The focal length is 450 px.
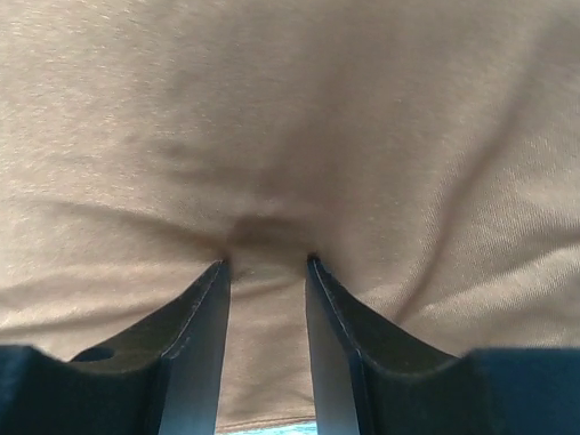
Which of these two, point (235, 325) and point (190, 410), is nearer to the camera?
point (190, 410)

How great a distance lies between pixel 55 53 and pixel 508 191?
127 mm

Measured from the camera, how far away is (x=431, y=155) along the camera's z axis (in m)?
0.123

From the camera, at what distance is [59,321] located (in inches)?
6.84

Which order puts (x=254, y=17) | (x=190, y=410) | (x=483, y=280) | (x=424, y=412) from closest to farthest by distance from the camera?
1. (x=424, y=412)
2. (x=190, y=410)
3. (x=254, y=17)
4. (x=483, y=280)

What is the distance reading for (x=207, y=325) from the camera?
99mm

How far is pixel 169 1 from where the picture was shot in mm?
99

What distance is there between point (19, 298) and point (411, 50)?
161 millimetres

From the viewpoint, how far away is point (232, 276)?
154mm

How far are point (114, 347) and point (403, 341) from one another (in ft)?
0.168

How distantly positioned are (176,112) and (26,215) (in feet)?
0.212

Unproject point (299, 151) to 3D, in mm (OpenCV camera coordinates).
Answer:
(3, -18, 123)

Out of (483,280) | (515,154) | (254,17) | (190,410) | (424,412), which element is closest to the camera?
(424,412)

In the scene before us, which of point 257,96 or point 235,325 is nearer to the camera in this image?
point 257,96

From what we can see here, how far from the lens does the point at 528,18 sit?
0.331ft

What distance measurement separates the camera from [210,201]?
13.2 centimetres

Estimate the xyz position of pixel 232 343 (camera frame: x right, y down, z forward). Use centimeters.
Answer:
(-2.3, 5.0, 17.9)

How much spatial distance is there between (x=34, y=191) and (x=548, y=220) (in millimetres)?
156

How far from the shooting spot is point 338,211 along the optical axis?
0.446 feet

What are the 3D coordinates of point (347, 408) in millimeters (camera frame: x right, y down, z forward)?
(9, 29, 68)

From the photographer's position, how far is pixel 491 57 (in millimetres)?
106

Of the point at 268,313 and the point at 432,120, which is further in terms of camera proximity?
the point at 268,313

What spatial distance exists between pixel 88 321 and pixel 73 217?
0.179 ft
